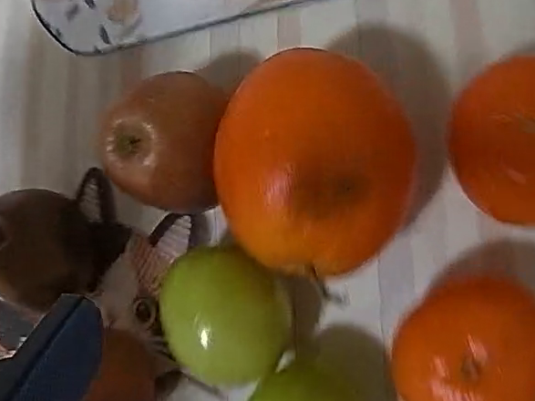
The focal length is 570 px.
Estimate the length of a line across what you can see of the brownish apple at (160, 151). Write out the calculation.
Actual size ≈ 5.8 cm
Opposite edges: (154, 208), (170, 72)
Apparent size = √((170 − 154)² + (208 − 72)²) = 137 px
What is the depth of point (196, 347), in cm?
20.7
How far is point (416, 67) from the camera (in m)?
0.251
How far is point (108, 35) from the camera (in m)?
0.288
